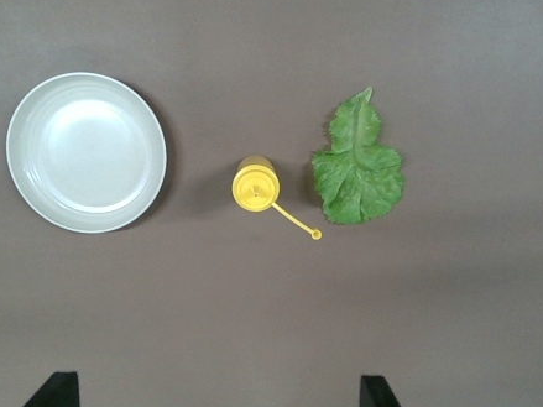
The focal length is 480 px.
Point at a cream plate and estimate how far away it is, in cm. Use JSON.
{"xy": [85, 151], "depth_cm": 60.7}
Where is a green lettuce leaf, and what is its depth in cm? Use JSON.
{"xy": [358, 163], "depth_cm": 60.2}
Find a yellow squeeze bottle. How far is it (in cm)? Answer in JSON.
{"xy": [255, 184], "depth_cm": 47.0}
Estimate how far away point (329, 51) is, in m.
0.589
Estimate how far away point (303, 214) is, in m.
0.632
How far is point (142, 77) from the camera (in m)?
0.595
